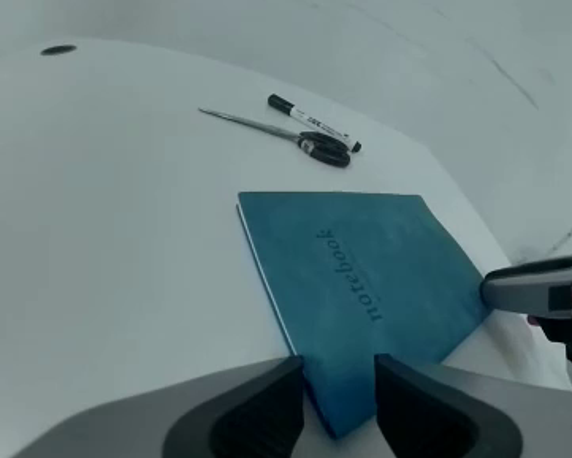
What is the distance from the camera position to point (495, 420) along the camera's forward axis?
3.6 centimetres

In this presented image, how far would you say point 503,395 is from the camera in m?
0.045

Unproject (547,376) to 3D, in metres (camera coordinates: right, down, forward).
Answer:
(0.259, 0.155, 0.128)

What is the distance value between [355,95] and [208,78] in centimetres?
44.2

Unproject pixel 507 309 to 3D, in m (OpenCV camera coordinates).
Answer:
(0.179, 0.067, 0.137)

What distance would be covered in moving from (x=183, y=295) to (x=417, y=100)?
30.10 inches

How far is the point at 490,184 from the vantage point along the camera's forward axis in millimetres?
739

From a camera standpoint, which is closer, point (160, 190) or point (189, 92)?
point (160, 190)

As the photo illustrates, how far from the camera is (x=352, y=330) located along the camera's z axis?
0.408 feet

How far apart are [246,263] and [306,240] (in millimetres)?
40

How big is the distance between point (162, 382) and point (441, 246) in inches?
9.03

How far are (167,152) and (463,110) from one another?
81.5cm

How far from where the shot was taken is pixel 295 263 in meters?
0.144

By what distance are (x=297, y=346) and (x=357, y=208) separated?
0.382 feet

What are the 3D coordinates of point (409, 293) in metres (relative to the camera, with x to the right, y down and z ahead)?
(0.082, 0.044, 0.143)

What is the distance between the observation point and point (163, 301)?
11.4 cm

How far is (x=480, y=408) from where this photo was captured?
44 mm

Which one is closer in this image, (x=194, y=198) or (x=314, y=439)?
(x=314, y=439)

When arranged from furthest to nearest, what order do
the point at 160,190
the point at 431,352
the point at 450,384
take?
1. the point at 160,190
2. the point at 431,352
3. the point at 450,384

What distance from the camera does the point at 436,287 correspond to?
0.505ft

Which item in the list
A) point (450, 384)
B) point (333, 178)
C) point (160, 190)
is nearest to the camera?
point (450, 384)

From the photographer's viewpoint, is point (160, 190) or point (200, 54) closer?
point (160, 190)

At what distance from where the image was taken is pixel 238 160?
8.34 inches
